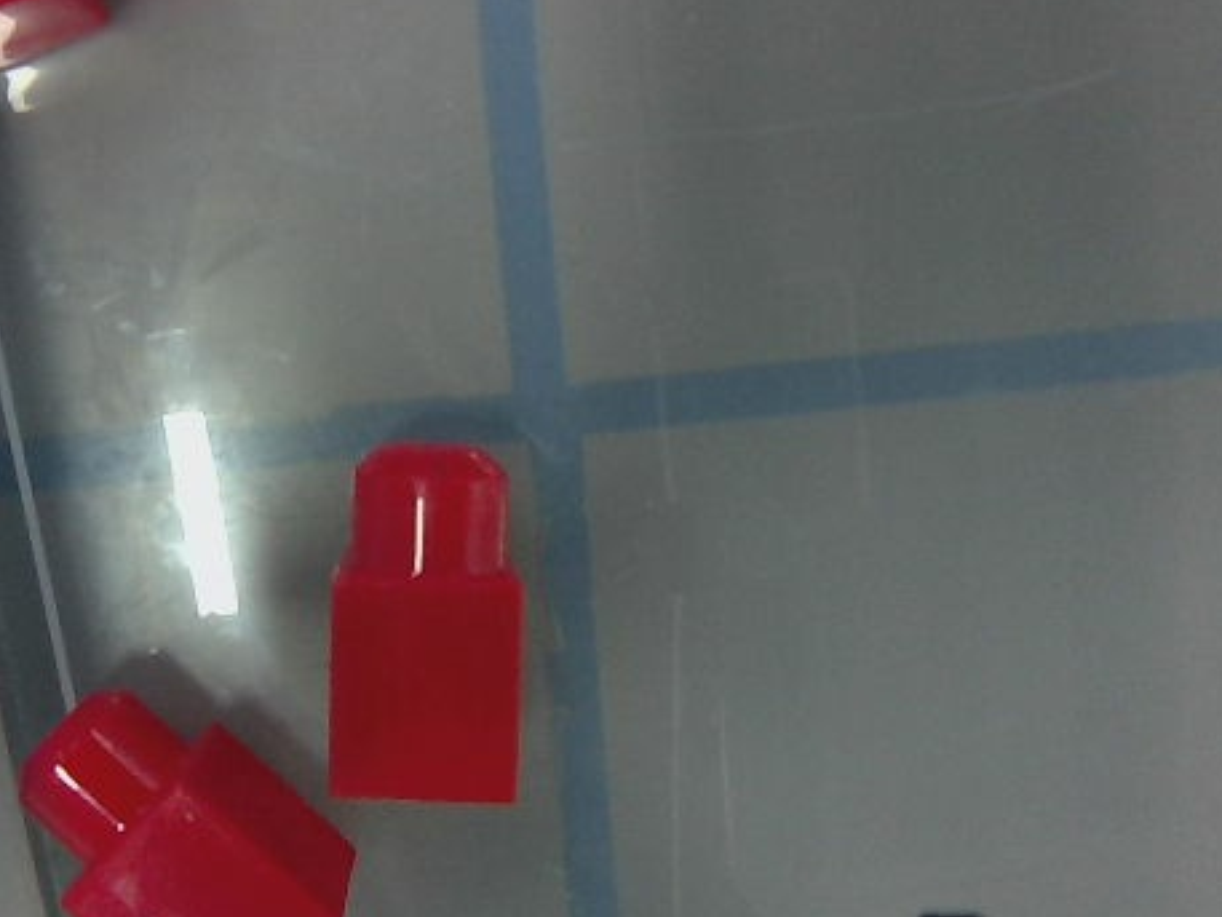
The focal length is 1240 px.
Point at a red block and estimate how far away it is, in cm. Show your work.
Location: (429, 602)
Edges: (423, 797), (431, 447)
Apparent span = √((431 − 423)² + (797 − 447)²) = 350 px
Real span ≈ 5.8 cm
Depth = focal length × real span / apparent span = 1240 × 5.8 / 350 = 20.5 cm
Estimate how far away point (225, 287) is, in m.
0.224
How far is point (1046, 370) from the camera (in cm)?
22.9
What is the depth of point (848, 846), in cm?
24.4
